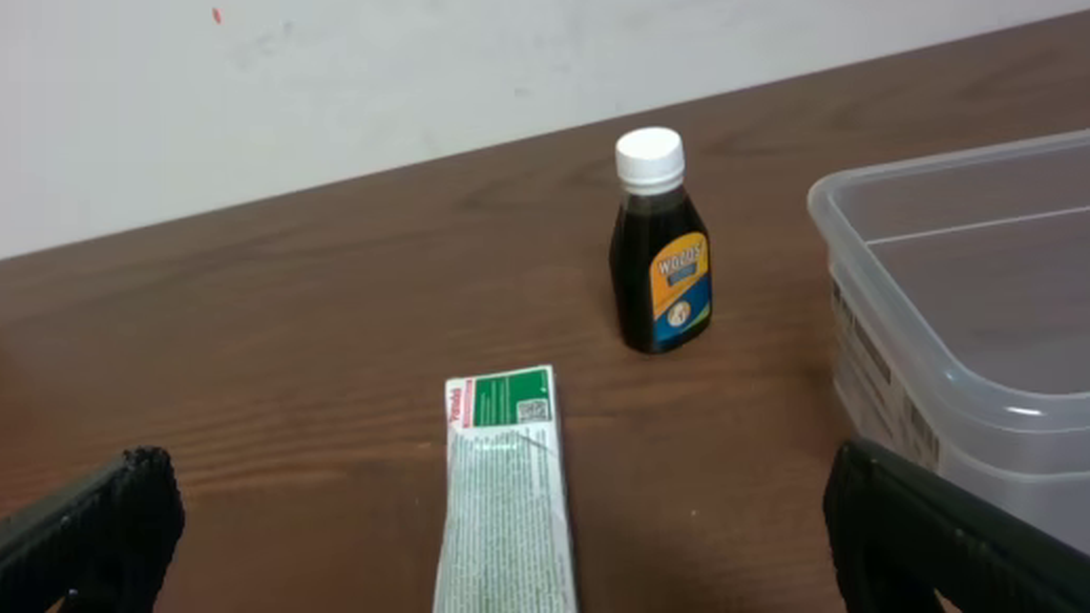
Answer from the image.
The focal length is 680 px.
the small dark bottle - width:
46 millimeters
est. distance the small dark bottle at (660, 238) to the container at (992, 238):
133 millimeters
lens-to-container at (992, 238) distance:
278 millimeters
